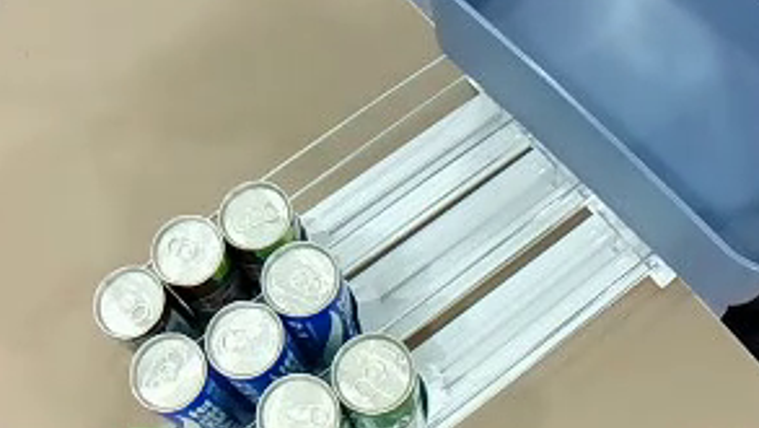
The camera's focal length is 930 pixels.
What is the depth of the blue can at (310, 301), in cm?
59.4
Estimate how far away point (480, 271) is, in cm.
73.2
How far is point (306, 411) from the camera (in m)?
0.556
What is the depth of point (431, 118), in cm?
80.0
